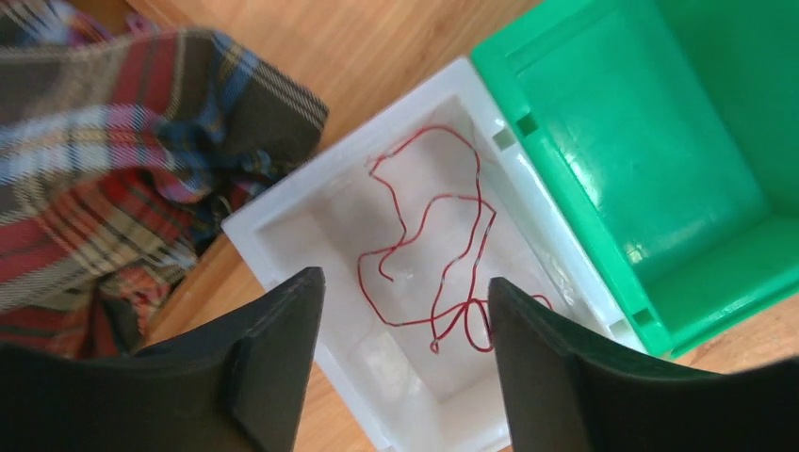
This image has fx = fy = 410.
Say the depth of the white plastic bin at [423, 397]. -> 237 millimeters
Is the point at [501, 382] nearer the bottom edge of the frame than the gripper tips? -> yes
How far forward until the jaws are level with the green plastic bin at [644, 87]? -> 121 millimeters
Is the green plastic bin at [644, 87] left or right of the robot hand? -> right
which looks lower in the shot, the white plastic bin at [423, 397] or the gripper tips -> the white plastic bin at [423, 397]
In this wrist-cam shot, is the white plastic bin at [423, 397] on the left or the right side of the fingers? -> right
